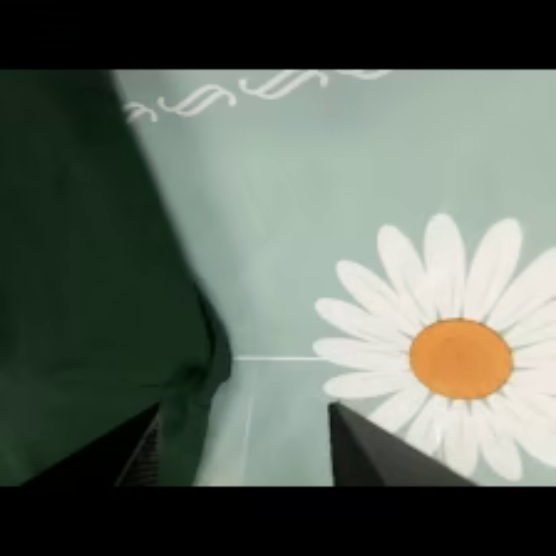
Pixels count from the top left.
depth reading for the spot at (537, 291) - 8 inches
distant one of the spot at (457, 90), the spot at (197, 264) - the spot at (197, 264)
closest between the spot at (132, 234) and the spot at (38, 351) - the spot at (132, 234)
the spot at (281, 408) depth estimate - 11 inches
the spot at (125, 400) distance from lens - 12 inches
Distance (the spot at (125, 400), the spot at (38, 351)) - 2 inches
